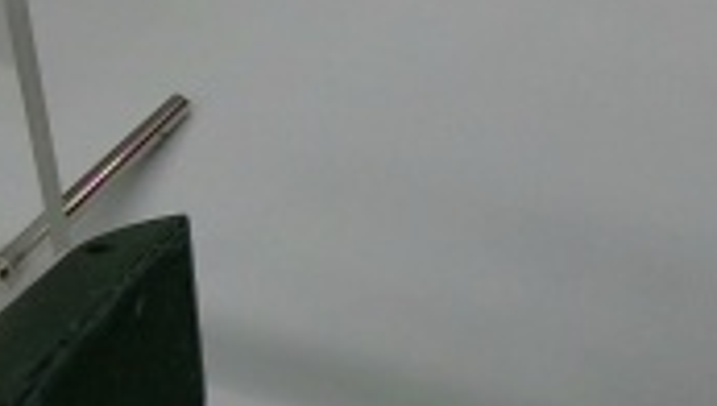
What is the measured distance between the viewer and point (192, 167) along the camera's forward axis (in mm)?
217

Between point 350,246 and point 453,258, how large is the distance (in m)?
0.023

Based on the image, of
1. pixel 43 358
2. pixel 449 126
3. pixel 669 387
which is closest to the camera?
pixel 43 358

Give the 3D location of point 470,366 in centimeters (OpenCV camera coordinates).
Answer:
(2.3, 3.3, 17.7)

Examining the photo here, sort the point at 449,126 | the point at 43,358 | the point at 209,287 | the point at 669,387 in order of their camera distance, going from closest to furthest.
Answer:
the point at 43,358, the point at 669,387, the point at 209,287, the point at 449,126

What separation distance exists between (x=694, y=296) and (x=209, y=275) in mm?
103

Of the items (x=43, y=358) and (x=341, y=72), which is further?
(x=341, y=72)

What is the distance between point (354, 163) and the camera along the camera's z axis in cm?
21.6

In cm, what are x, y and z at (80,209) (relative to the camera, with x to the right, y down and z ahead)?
(-6.0, 0.1, 20.6)

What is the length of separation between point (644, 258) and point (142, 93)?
130mm

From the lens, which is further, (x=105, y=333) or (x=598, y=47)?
(x=598, y=47)

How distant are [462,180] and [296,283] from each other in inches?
1.86

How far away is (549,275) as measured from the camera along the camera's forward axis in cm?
19.1

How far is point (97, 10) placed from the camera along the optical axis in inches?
10.20

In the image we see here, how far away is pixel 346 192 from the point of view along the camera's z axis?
8.26 inches

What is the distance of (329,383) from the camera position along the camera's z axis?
0.176 m

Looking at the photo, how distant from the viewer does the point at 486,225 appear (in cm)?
20.1

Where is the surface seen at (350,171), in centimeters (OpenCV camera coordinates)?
(-0.1, -0.7, 21.4)

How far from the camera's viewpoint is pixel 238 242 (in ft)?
0.660

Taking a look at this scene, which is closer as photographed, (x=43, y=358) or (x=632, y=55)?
(x=43, y=358)

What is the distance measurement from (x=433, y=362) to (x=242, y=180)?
66 mm

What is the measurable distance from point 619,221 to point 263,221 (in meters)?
0.081

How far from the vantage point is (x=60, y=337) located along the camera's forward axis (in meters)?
0.075
